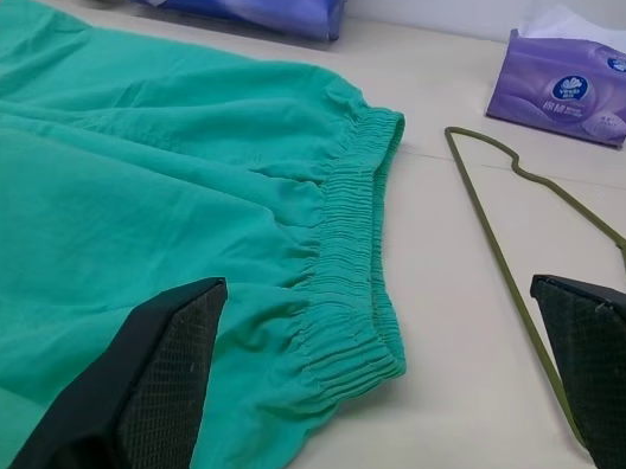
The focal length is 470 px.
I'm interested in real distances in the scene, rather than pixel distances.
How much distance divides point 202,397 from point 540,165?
13.23 inches

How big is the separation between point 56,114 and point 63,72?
0.261ft

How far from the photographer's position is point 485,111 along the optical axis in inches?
16.02

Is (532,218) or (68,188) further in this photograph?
(532,218)

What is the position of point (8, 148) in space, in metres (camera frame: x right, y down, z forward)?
(-0.132, -0.037, 0.208)

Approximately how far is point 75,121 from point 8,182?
3.33 inches

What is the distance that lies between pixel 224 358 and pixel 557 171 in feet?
0.96

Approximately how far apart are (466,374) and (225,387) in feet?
0.32

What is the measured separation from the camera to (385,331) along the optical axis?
191mm

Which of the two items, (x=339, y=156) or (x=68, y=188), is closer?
(x=68, y=188)

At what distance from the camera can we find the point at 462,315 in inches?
8.51

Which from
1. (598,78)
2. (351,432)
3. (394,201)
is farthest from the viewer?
(598,78)

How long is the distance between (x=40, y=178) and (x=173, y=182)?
2.21 inches

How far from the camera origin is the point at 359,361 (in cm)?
16.6

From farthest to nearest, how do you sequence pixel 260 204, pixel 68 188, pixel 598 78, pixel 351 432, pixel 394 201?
pixel 598 78, pixel 394 201, pixel 260 204, pixel 68 188, pixel 351 432

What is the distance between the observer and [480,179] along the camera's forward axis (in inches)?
12.60

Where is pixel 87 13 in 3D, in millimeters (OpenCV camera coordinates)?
(-227, -223, 482)

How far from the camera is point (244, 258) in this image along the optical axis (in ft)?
0.71

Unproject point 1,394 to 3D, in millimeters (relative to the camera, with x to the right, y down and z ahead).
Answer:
(-101, 52, 153)

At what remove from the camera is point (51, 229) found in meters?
0.20

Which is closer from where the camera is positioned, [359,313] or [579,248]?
[359,313]

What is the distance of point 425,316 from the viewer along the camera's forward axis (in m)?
0.21

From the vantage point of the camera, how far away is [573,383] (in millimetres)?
84
